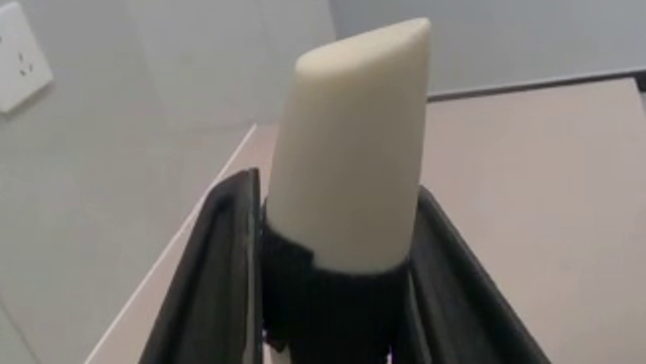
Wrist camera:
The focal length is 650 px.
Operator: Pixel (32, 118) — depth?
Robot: 0.646 meters
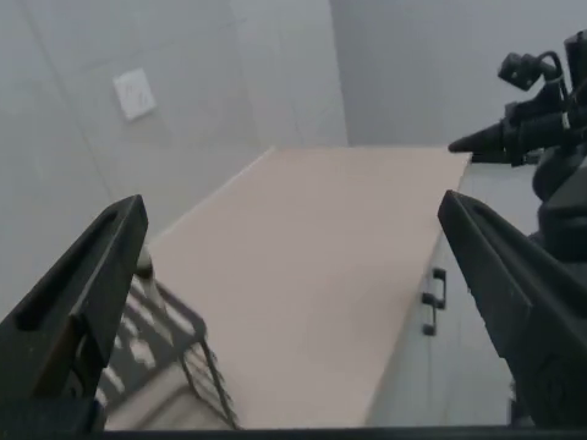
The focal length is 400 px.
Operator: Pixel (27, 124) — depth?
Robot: 0.646 meters
